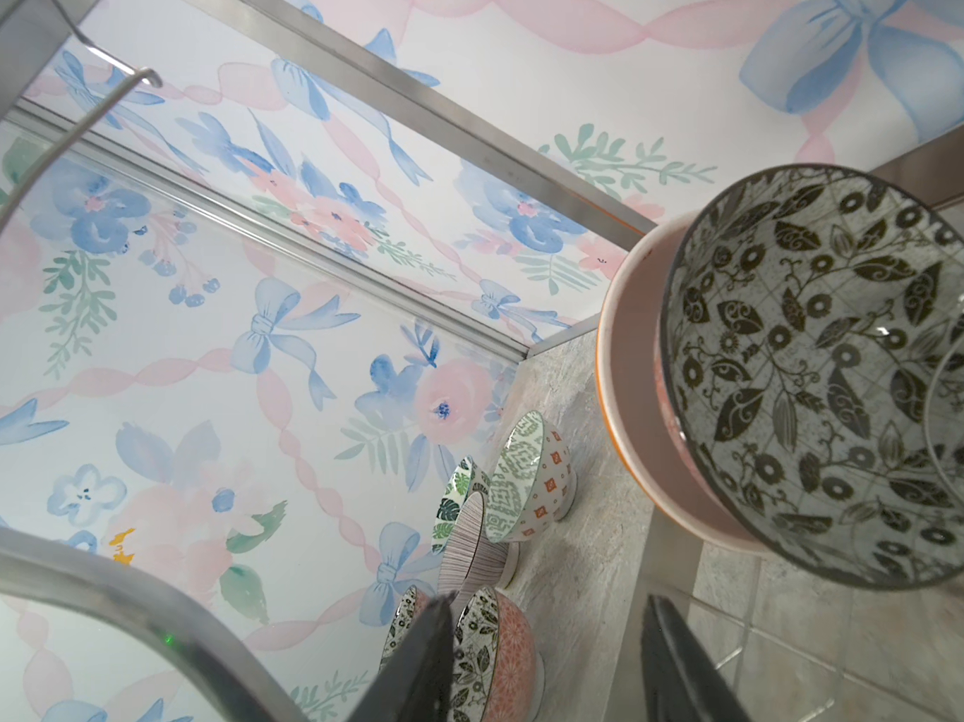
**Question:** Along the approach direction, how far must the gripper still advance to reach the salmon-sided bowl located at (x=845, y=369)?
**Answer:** approx. 9.6 centimetres

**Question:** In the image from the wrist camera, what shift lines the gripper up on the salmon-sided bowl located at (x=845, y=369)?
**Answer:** 11.7 centimetres to the right, then 0.1 centimetres up

